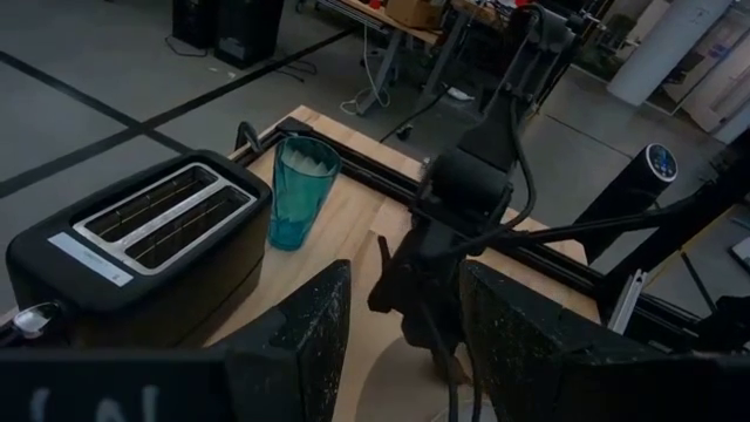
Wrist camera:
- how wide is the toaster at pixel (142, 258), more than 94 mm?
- Yes.
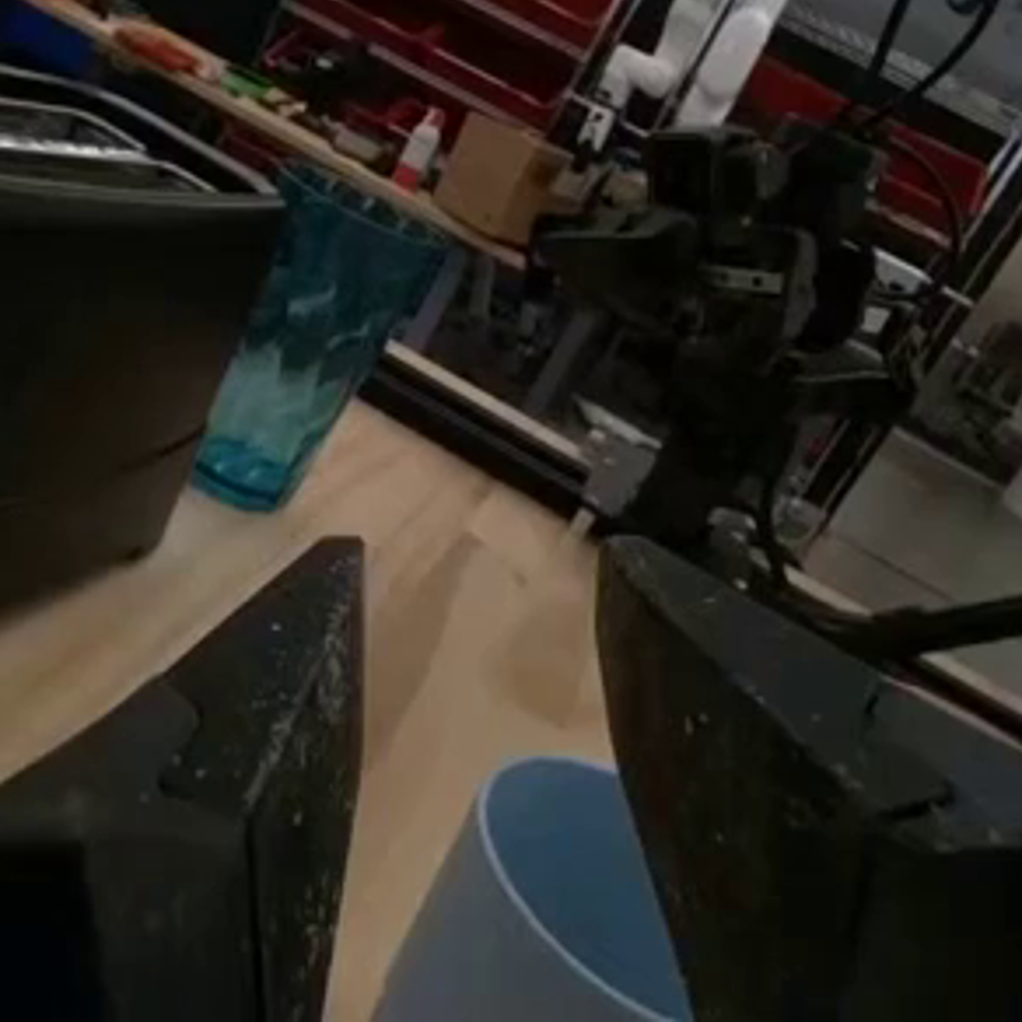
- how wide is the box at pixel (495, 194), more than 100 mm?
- Yes.
